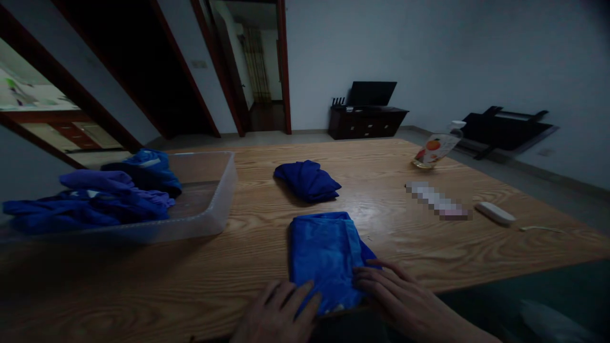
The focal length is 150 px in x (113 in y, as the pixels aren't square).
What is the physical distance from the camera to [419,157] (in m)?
0.61

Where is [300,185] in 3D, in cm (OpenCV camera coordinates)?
(-0.3, 5.8, 43.7)

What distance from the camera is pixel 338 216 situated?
14.79 inches

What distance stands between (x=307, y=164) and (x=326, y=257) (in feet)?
1.08

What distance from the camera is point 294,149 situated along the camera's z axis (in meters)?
0.78

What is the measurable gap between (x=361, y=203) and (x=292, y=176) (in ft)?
0.78

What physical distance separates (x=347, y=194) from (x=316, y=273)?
27.7 cm

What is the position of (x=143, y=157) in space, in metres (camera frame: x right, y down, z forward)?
(-0.422, -0.044, 0.390)

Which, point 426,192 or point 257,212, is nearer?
point 257,212

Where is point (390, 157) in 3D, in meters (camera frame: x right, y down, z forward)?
(0.417, -0.079, 0.690)

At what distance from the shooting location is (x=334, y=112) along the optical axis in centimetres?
232.1

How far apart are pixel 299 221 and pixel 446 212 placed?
1.493 ft

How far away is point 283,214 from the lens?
40.3 centimetres

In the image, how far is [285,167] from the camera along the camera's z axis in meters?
0.51

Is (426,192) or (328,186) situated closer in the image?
(328,186)

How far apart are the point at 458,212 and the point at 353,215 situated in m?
0.31

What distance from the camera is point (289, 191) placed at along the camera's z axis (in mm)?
467

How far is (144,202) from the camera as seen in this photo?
14.31 inches

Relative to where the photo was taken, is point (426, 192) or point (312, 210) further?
point (426, 192)

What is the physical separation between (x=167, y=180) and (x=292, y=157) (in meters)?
0.47

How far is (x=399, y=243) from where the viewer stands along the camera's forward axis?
1.108 feet
